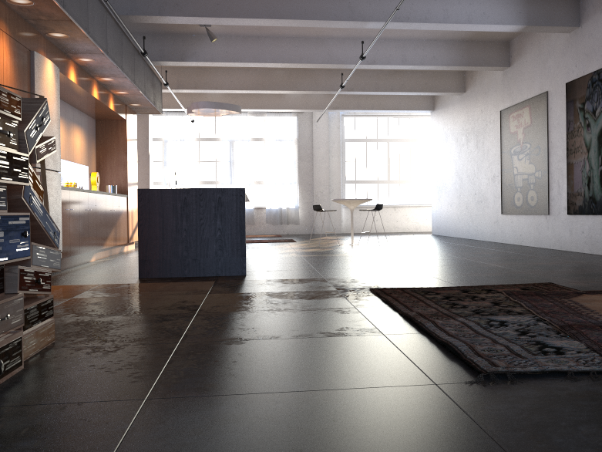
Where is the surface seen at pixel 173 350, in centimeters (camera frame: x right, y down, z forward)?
(-63, 62, 349)

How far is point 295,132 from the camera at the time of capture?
2141 cm

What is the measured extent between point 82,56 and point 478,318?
679 cm

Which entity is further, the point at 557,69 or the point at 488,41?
the point at 488,41

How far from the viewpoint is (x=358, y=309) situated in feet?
15.6

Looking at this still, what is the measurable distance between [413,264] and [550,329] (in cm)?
497

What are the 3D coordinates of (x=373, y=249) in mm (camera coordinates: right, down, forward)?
(1297, 420, 12143)

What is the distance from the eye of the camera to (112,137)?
1286 cm

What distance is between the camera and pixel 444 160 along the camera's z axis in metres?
17.8

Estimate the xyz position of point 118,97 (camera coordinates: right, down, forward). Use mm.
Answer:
(-3153, -2226, 12070)

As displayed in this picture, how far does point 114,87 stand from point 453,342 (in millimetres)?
9108

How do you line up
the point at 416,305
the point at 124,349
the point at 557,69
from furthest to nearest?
the point at 557,69
the point at 416,305
the point at 124,349

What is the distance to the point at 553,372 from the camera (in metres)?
2.78

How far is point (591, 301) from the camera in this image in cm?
458

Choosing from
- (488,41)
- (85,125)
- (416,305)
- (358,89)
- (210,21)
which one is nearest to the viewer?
(416,305)

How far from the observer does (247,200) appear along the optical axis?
12.2m

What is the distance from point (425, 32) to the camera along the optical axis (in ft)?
40.6

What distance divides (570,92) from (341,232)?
11.7 m

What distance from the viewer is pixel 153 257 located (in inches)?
295

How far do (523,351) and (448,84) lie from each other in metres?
13.6

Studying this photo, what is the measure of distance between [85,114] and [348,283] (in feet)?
24.4

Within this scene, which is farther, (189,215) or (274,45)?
(274,45)

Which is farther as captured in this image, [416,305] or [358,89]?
[358,89]
